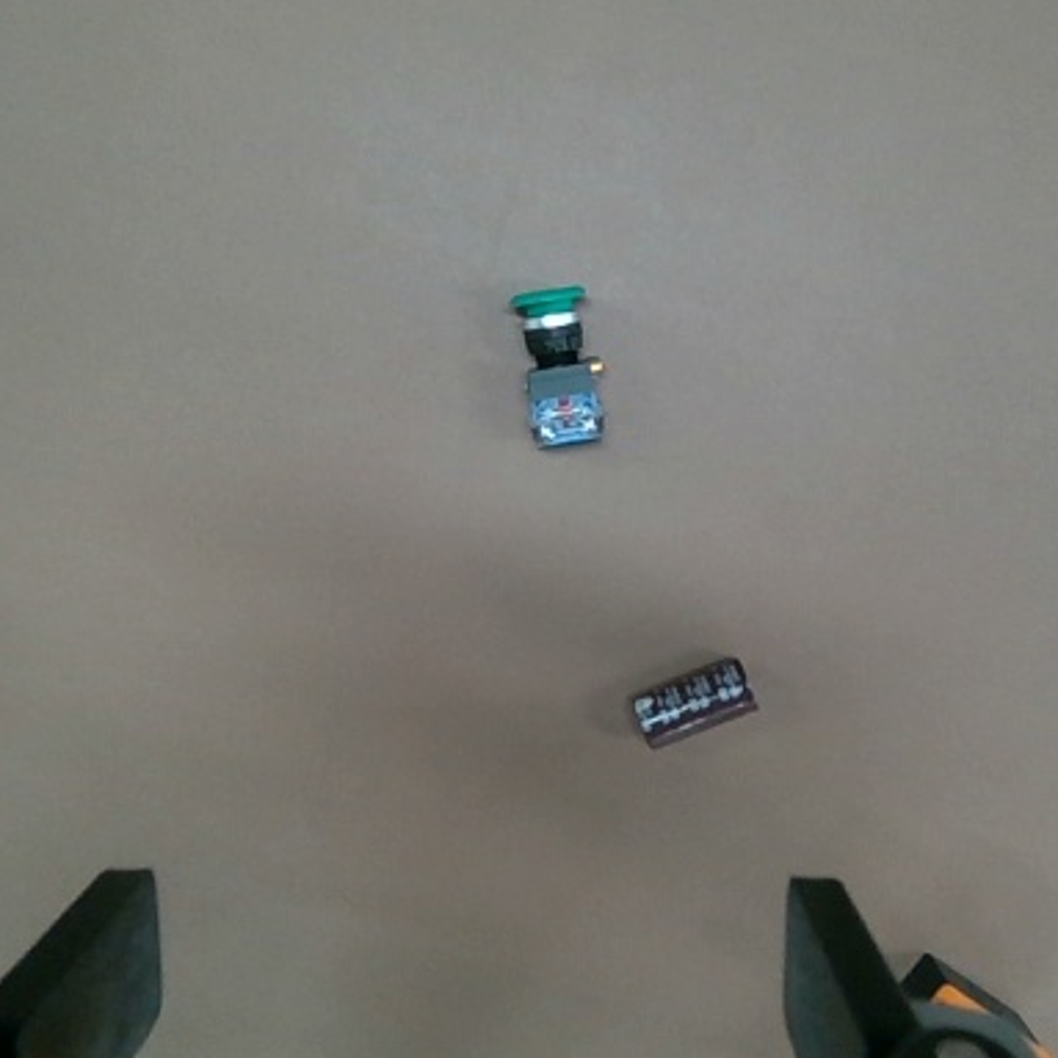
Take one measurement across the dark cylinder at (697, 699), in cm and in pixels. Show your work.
Real span ≈ 6.3 cm
Endpoints: (635, 726), (747, 679)
Span in pixels = sqrt((747 - 635)^2 + (726 - 679)^2) = 121 px
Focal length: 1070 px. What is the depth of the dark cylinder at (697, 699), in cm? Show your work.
Distance = focal length * real span / span in pixels = 1070 * 6.3 / 121 = 55.7 cm
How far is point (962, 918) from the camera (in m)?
0.601
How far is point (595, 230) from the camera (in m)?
0.552
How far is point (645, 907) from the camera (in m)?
0.602
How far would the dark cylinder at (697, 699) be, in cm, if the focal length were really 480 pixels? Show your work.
Distance = focal length * real span / span in pixels = 480 * 6.3 / 121 = 25.0 cm
